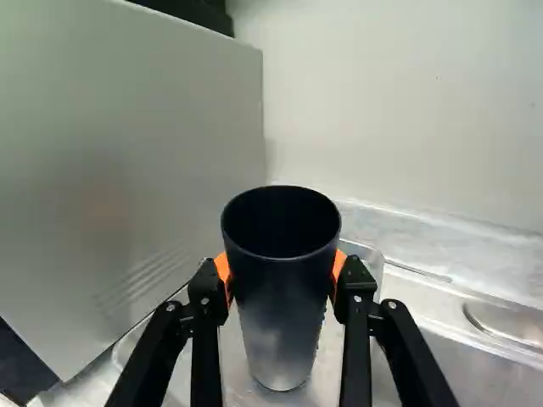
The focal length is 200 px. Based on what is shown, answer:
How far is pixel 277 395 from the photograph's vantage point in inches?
7.52

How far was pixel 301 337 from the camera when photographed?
0.141 m

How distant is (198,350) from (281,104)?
0.403 m

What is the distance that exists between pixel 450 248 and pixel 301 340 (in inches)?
12.61

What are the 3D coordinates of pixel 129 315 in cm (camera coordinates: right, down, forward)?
(-16.0, 11.3, 21.6)

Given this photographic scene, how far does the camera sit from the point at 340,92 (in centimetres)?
33.7

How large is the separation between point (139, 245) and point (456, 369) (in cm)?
38.3

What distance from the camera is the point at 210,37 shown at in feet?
0.727

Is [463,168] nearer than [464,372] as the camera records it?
No

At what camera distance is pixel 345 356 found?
93 mm

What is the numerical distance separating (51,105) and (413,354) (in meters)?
0.256

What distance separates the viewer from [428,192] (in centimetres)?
33.4

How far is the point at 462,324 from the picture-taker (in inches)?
10.26

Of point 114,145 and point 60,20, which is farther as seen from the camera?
point 114,145

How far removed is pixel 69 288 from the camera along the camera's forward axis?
163mm

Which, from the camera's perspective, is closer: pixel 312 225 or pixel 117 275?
pixel 312 225

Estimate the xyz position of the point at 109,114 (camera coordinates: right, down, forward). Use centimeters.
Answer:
(-13.5, -7.7, 16.0)

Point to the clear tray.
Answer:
[367, 253]
